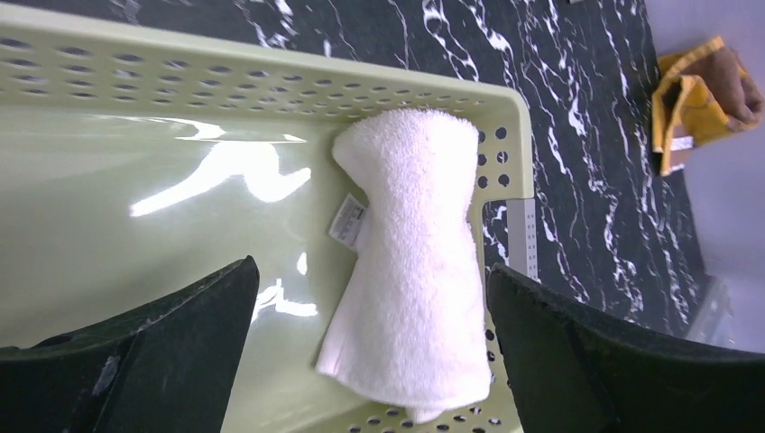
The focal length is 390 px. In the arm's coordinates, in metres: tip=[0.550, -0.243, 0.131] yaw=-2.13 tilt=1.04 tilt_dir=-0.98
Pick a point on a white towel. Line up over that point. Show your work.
White towel: pixel (402, 354)
Where the gripper would land: (278, 256)
Offset right in the image ≈ 0.053 m
Offset up in the image ≈ -0.053 m
Image right, in the arm's axes = (cos(yaw), sin(yaw)) = (cos(-2.13), sin(-2.13)) = (-0.531, -0.848)
Image up, in the arm's axes = (-sin(yaw), cos(yaw)) = (0.848, -0.531)
Move = offset right · image right + offset up · image up = 0.053 · (-0.531, -0.848) + (-0.053) · (0.848, -0.531) = (-0.073, -0.017) m
Goal = tip + move = (0.550, -0.243) + (-0.073, -0.017) = (0.477, -0.260) m
Distance to move = √((-0.073)² + (-0.017)²) = 0.075 m
Lined up before the move (within 0.02 m)? 0.075 ≥ 0.02, so no
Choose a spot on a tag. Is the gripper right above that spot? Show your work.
Tag: pixel (346, 223)
Where the gripper would land: (278, 256)
Offset right in the image ≈ 0.047 m
Offset up in the image ≈ 0.020 m
Image right, in the arm's axes = (cos(yaw), sin(yaw)) = (cos(-2.13), sin(-2.13)) = (-0.531, -0.848)
Image up, in the arm's axes = (-sin(yaw), cos(yaw)) = (0.848, -0.531)
Move = offset right · image right + offset up · image up = 0.047 · (-0.531, -0.848) + 0.020 · (0.848, -0.531) = (-0.008, -0.050) m
Goal = tip + move = (0.550, -0.243) + (-0.008, -0.050) = (0.542, -0.293) m
Distance to move = √((-0.008)² + (-0.050)²) = 0.051 m
Lined up (within 0.02 m)? 0.051 ≥ 0.02, so no
